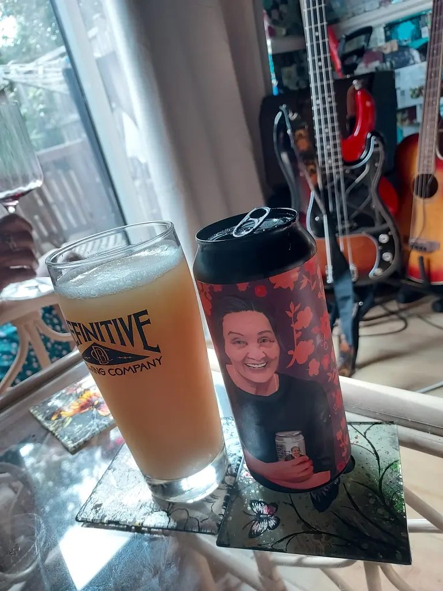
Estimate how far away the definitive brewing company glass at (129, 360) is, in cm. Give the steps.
Edges: (106, 230), (196, 501)
Actual size ≈ 17.5 cm
Size in pixels = √((196 − 106)² + (501 − 230)²) = 286 px
Focal length ≈ 410 px
Distance from the camera = focal length × actual size ÷ size in pixels = 410 × 17.5 ÷ 286 = 25.1 cm
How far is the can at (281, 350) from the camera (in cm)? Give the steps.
Edges: (242, 214), (317, 490)
Actual size ≈ 16.5 cm
Size in pixels = √((317 − 242)² + (490 − 214)²) = 286 px
Distance from the camera = focal length × actual size ÷ size in pixels = 410 × 16.5 ÷ 286 = 23.7 cm
